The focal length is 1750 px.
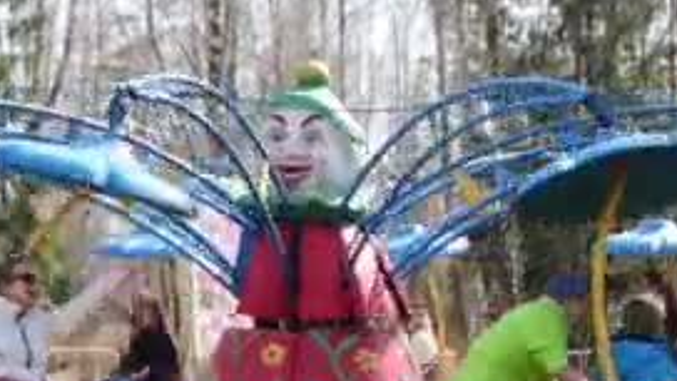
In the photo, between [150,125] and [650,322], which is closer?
[650,322]

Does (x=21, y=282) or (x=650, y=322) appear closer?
(x=650, y=322)

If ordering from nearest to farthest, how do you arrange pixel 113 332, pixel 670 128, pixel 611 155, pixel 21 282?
pixel 611 155 < pixel 21 282 < pixel 670 128 < pixel 113 332

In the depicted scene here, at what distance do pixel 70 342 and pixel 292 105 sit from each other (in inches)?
746

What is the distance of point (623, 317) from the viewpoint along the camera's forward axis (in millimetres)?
9348

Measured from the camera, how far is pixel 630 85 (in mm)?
30285

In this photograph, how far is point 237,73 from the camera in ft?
138

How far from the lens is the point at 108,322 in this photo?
3210 centimetres

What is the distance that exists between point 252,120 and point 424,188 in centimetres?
136

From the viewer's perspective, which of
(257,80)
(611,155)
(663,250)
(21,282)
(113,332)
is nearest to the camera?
(611,155)

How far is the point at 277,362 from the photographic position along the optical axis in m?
11.2

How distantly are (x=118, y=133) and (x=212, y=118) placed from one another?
1983 mm

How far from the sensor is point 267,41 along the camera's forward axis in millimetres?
45674

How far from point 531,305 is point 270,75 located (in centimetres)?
3642

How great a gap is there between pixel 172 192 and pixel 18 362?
1.71m

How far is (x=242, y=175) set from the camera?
36.7ft

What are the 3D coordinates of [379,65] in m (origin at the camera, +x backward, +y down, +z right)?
(-55.34, -3.90, 1.29)

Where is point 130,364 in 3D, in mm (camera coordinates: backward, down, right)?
(-15870, 1584, -1891)

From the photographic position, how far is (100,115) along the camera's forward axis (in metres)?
11.7

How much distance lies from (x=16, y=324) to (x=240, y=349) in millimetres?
1500

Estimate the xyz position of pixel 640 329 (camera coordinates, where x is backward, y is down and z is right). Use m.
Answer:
(-9.01, 0.72, 1.55)

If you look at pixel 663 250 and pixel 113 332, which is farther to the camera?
pixel 113 332

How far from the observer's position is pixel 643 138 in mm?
8842
